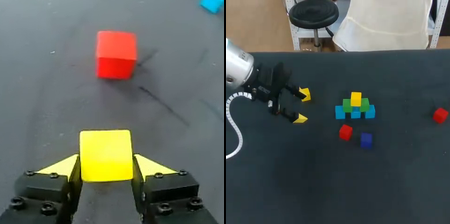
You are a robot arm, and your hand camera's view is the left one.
Query: Looking at the held yellow cube at x=106, y=155, how wide is it in centimetres?
Result: Just about 3.0 cm.
Query: Quick one: depth of the held yellow cube at x=106, y=155 in centimetres?
Result: About 9.9 cm.
